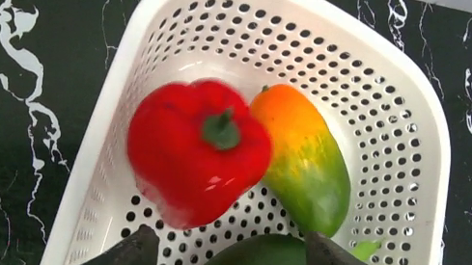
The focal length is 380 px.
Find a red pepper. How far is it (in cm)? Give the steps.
Location: (198, 151)
Opposite edges: (151, 94), (236, 200)
Apparent size = sqrt((236 - 151)^2 + (200 - 94)^2) = 136 px
Real size ≈ 7.4 cm
Distance = focal length * real size / apparent size = 380 * 7.4 / 136 = 20.7 cm
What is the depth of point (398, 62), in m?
0.261
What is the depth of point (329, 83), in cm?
29.7
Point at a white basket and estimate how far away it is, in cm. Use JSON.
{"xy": [410, 118], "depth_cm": 27.4}
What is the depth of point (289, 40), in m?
0.264
